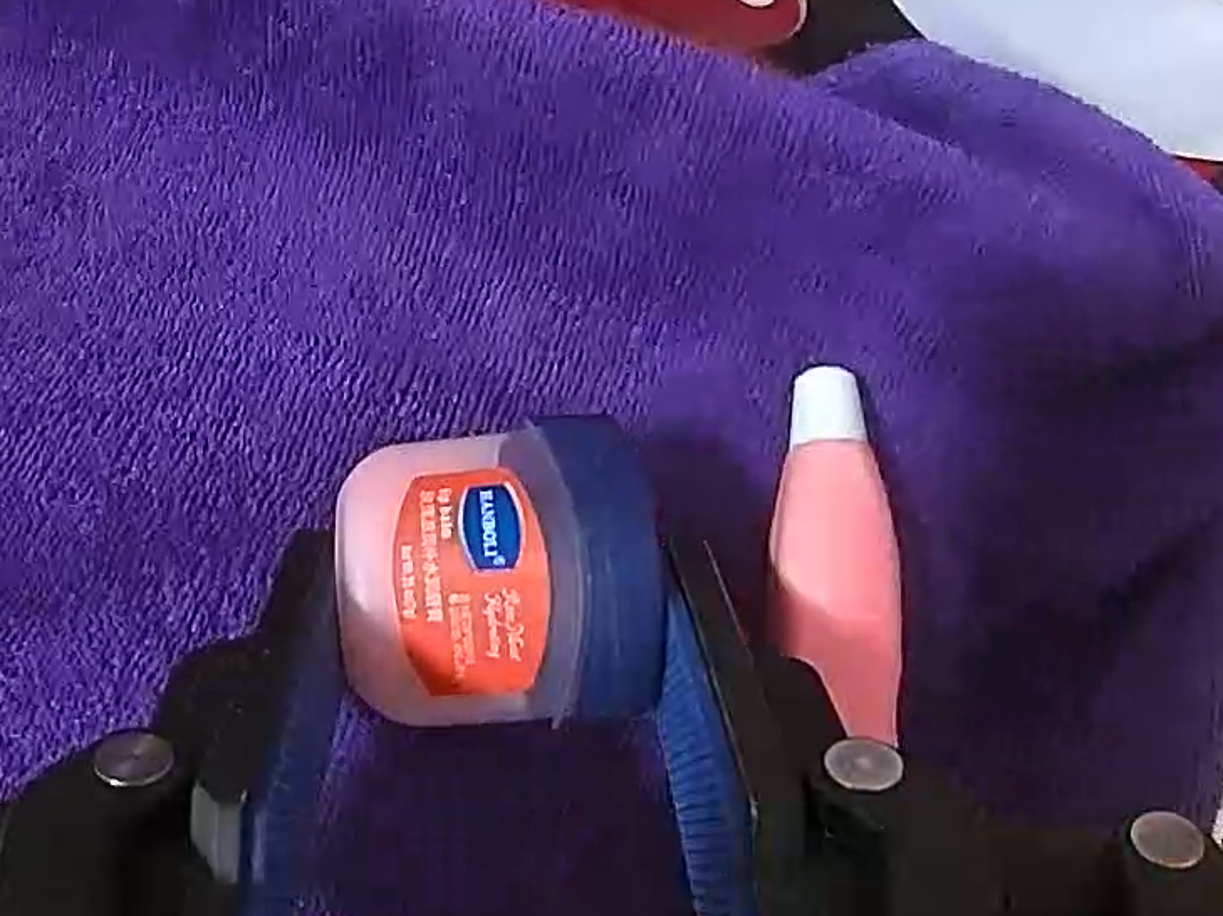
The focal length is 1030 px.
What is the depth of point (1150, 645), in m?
0.102
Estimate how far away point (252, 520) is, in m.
0.130
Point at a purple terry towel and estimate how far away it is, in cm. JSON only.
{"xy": [101, 213], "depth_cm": 14.9}
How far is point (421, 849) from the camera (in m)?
0.112
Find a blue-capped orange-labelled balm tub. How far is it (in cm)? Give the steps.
Pixel: (500, 569)
Edge pixels: (337, 582), (661, 564)
Size in the image = √((661 - 337)² + (582 - 564)²) = 324 px
Real size ≈ 3.5 cm
Depth = focal length · real size / size in the image = 1030 · 3.5 / 324 = 11.1 cm
